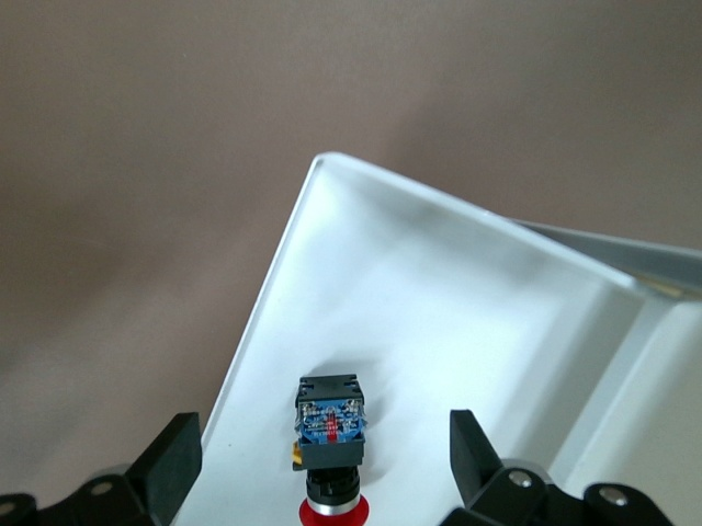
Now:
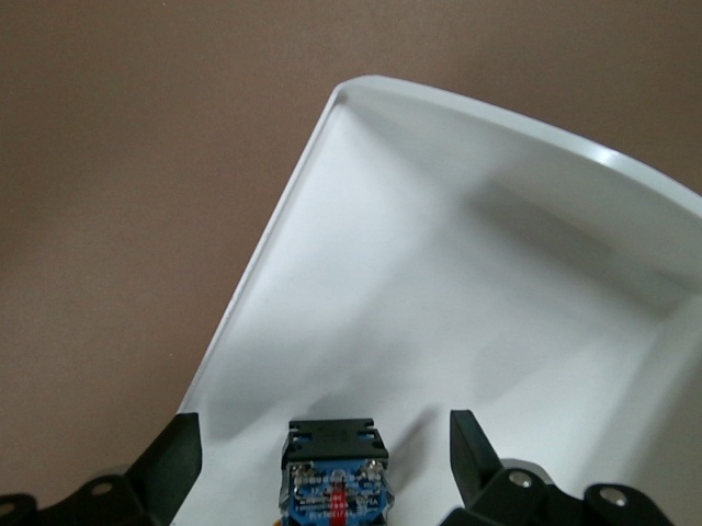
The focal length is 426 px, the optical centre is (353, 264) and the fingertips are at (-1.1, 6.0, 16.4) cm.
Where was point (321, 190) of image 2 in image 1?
[311, 224]
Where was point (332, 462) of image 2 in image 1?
[326, 401]
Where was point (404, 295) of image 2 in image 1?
[372, 292]
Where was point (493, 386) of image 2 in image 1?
[438, 349]
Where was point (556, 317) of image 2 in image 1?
[482, 302]
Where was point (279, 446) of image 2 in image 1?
[294, 393]
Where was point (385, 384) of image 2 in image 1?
[363, 350]
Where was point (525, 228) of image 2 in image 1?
[458, 241]
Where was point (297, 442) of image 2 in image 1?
[304, 390]
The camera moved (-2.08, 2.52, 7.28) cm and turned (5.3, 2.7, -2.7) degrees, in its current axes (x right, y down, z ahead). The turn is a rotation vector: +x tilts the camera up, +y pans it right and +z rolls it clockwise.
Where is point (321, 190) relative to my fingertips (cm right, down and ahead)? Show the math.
In image 1: (311, 224)
Lens distortion: small
Without the rotation = (311, 224) rotated by (-5.3, -2.7, 2.7) degrees = (292, 261)
Disparity in y = 261 - 190 = 71 px
Pixels from centre = 261 - 264 = -3 px
Depth = (focal length * move down - pixels from centre * move ahead) / disparity = (426 * 2.52 - (-3) * 7.28) / 71 = (1073.52 - (-21.84)) / 71 = 1095.36 / 71 = 15.4 cm
Right of the camera = (x - centre x) * depth / focal length = (321 - 353) * 15.4 / 426 = -1.2 cm
Down from the camera = (y - centre y) * depth / focal length = (190 - 264) * 15.4 / 426 = -2.7 cm
From the fingertips = (right, down, depth) - fingertips = (-1.2, -2.7, 15.4) - (-1.1, 6.0, 16.4) = (-0.1, -8.7, -1.0) cm
Would the fingertips close on that exact spot? no
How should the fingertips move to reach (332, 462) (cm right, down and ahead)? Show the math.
In image 1: (326, 401)
Lens distortion: small
Without the rotation = (326, 401) rotated by (-5.3, -2.7, 2.7) degrees = (297, 445)
Disparity in x = 297 - 332 = -35 px
Pixels from centre = 297 - 353 = -56 px
Depth = (focal length * move right - pixels from centre * move ahead) / disparity = (426 * (-2.08) - (-56) * 7.28) / (-35) = (-886.08 - (-407.68)) / (-35) = -478.4 / (-35) = 13.7 cm
Right of the camera = (x - centre x) * depth / focal length = (332 - 353) * 13.7 / 426 = -0.7 cm
Down from the camera = (y - centre y) * depth / focal length = (462 - 264) * 13.7 / 426 = 6.4 cm
From the fingertips = (right, down, depth) - fingertips = (-0.7, 6.4, 13.7) - (-1.1, 6.0, 16.4) = (0.4, 0.4, -2.7) cm
Would the fingertips close on that exact spot? maybe
